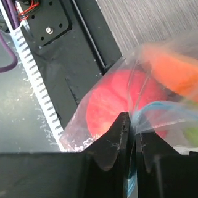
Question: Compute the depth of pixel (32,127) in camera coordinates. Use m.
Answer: About 0.440 m

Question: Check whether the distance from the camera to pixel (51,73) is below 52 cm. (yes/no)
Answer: Yes

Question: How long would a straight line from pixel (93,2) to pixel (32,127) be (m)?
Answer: About 0.232 m

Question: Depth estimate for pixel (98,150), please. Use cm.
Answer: About 8.9 cm

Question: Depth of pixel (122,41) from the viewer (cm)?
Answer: About 34.6 cm

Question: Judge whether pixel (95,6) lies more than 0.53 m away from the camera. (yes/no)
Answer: No

